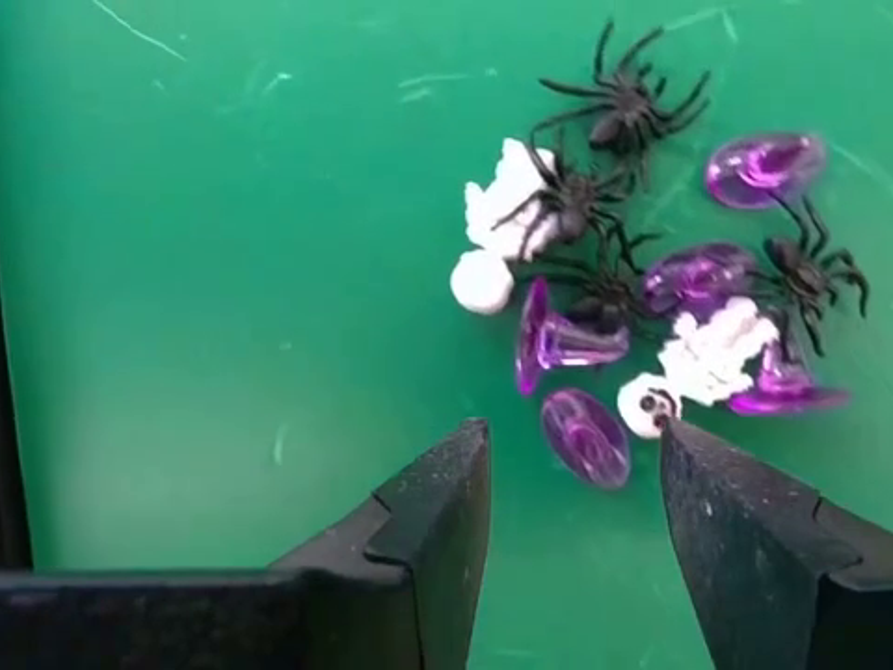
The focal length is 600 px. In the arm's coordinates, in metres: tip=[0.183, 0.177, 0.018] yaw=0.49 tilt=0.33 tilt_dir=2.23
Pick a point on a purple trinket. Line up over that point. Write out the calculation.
Purple trinket: pixel (581, 427)
Spot straight below the gripper: (575, 428)
Gap right in the picture ≈ 0.001 m
Gap up in the picture ≈ 0.000 m
Picture right, in the arm's axes = (cos(yaw), sin(yaw)) = (cos(0.49), sin(0.49)) = (0.882, 0.471)
Picture up, in the arm's axes = (-sin(yaw), cos(yaw)) = (-0.471, 0.882)
Move = gap right × picture right + gap up × picture up = 0.001 × (0.882, 0.471) + 0.000 × (-0.471, 0.882) = (0.001, 0.000) m
Goal = tip + move = (0.183, 0.177) + (0.001, 0.000) = (0.184, 0.177) m
Distance to move = √(0.001² + 0.000²) = 0.001 m
Lined up before moving (within 0.02 m)? 0.001 < 0.02, so yes
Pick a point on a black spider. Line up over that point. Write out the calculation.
Black spider: pixel (635, 123)
Spot straight below the gripper: (575, 428)
Gap right in the picture ≈ 0.013 m
Gap up in the picture ≈ 0.065 m
Picture right, in the arm's axes = (cos(yaw), sin(yaw)) = (cos(0.49), sin(0.49)) = (0.882, 0.471)
Picture up, in the arm's axes = (-sin(yaw), cos(yaw)) = (-0.471, 0.882)
Move = gap right × picture right + gap up × picture up = 0.013 × (0.882, 0.471) + 0.065 × (-0.471, 0.882) = (-0.019, 0.063) m
Goal = tip + move = (0.183, 0.177) + (-0.019, 0.063) = (0.164, 0.240) m
Distance to move = √((-0.019)² + 0.063²) = 0.066 m
Lined up before moving (within 0.02 m)? 0.066 ≥ 0.02, so no
